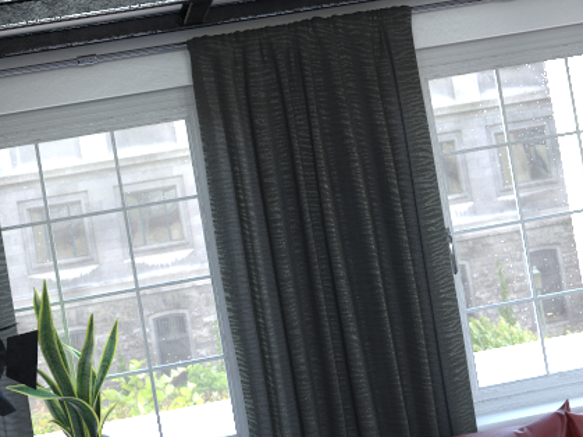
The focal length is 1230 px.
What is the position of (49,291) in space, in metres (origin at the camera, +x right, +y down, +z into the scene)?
(-1.01, 0.30, 5.17)

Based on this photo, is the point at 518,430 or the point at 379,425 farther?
the point at 379,425

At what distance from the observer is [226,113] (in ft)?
16.4

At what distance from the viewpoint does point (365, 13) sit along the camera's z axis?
5057mm

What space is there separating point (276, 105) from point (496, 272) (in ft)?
4.07

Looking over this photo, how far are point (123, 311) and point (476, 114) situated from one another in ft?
5.71

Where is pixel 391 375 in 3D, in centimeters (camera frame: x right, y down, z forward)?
(41, 63, 509)

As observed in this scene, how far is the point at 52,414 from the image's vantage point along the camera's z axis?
509cm

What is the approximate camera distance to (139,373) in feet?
17.1

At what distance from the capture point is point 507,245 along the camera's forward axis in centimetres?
542

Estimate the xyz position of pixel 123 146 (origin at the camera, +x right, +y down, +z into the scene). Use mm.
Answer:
(-711, -303, 5189)

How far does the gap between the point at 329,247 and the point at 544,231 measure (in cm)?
104

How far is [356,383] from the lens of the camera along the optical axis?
16.6 feet

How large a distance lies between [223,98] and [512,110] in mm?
1313

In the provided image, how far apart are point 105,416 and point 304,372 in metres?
0.83

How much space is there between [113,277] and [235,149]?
2.54 feet

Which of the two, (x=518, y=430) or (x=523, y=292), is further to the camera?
(x=523, y=292)

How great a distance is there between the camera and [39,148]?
5143 mm

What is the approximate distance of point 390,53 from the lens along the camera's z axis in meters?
5.07

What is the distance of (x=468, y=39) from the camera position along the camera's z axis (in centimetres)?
523
